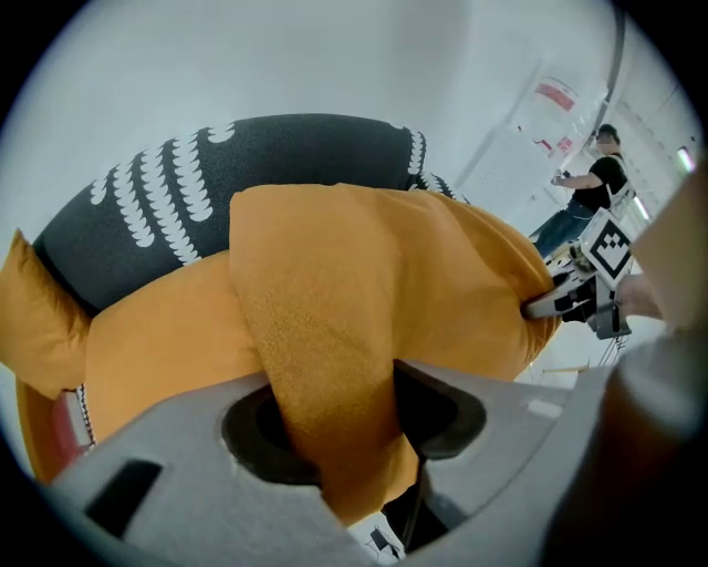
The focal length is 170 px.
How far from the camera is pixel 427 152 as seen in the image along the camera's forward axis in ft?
1.554

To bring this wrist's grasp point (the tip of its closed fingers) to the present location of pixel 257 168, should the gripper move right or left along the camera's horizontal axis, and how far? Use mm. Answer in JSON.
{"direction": "left", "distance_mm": 187}

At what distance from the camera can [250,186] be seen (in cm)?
26.1

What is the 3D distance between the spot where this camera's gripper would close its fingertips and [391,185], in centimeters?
45.5

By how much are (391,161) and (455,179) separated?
1.791ft

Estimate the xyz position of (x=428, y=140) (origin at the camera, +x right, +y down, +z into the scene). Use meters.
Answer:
(0.247, -0.471, 0.428)

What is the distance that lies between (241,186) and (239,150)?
6.7cm

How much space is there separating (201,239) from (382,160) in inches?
17.81

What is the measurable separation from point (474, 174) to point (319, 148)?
781 millimetres

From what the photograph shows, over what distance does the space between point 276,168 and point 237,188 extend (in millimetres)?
82

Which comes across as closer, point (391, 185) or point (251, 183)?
point (251, 183)

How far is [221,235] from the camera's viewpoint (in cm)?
28.9

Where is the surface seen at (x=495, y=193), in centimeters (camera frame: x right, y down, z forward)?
(65.2, -41.0, 58.3)

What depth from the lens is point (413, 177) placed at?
0.434 metres

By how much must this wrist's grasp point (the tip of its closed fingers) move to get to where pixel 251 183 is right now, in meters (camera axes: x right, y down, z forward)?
(-0.201, -0.240, 0.150)

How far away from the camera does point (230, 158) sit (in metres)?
0.213

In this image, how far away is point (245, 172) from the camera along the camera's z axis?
24.0cm

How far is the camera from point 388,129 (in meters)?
0.322

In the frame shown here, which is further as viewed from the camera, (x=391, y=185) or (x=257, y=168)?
(x=391, y=185)

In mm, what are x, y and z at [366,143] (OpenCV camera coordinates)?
(29, -319, 320)

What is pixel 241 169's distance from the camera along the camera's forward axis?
23.5 cm

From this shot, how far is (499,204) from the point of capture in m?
0.587

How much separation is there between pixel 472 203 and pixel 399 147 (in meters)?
0.592
